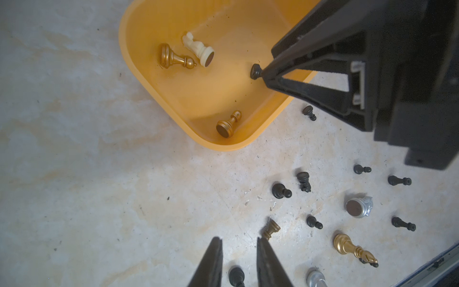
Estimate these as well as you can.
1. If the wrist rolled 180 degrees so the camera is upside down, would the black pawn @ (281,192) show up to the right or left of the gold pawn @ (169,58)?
left
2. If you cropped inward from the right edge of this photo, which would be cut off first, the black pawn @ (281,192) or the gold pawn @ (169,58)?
the black pawn
